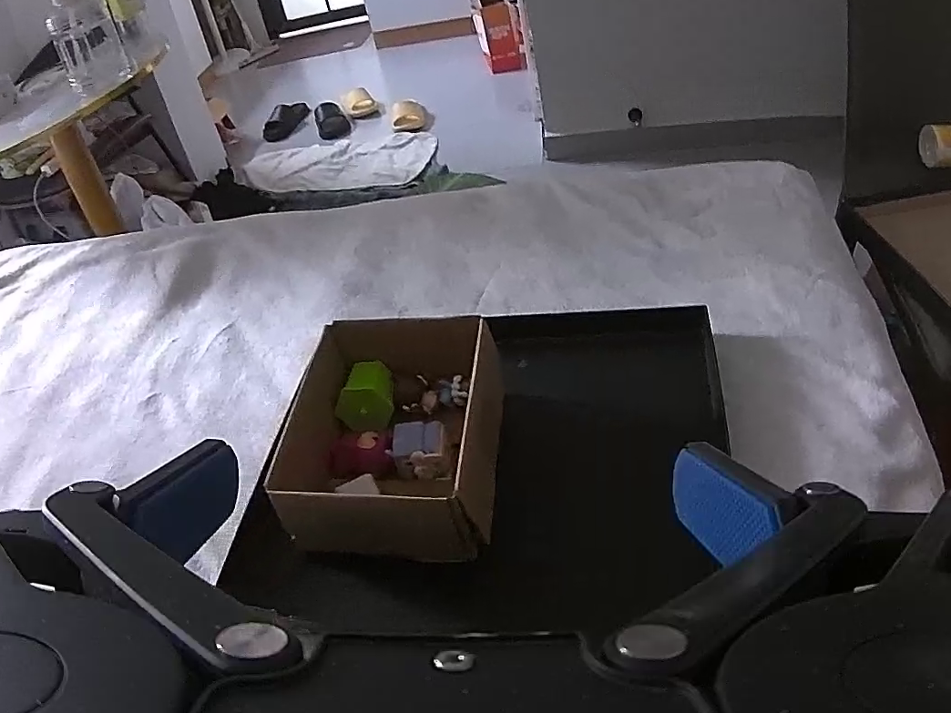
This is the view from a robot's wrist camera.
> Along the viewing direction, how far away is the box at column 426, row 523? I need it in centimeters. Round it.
About 47 cm from the camera.
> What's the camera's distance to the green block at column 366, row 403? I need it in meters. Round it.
Its depth is about 0.61 m.
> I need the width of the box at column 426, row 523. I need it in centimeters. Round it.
Maybe 18 cm.
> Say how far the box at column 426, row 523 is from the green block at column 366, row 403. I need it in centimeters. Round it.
Roughly 17 cm.
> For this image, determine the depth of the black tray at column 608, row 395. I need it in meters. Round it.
Estimated at 0.62 m.
